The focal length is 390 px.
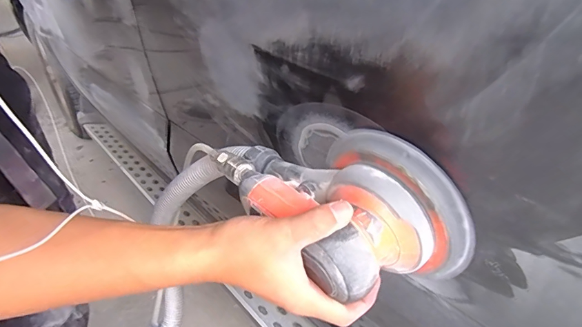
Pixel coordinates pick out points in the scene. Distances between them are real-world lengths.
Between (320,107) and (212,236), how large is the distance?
15.4 centimetres

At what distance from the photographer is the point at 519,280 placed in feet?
0.915

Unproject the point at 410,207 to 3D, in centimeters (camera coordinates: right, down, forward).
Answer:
(9.1, 3.3, 29.4)

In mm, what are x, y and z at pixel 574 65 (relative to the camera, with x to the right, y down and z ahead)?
(144, -50, 197)

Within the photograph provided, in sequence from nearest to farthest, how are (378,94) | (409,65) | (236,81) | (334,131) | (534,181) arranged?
(534,181), (409,65), (378,94), (334,131), (236,81)

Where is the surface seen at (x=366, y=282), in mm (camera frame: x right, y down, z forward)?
(55, 87, 283)

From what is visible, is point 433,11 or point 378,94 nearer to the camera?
point 433,11

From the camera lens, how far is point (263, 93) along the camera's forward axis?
0.430 m

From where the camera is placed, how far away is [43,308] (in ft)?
0.920

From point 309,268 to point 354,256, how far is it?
3.8 centimetres

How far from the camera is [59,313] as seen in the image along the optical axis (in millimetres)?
696

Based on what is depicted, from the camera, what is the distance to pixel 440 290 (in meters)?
0.355

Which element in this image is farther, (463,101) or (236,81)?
(236,81)

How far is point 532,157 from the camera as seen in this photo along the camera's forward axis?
0.756ft

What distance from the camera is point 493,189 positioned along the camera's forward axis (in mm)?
260

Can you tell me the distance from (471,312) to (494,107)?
0.195 metres

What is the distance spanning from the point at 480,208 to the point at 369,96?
4.62 inches

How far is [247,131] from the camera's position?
504mm

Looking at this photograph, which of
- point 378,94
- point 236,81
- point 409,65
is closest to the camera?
point 409,65

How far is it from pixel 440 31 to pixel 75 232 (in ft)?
0.970

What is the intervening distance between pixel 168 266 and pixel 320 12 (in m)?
0.233

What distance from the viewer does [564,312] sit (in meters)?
0.263

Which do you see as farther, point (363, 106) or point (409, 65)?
point (363, 106)
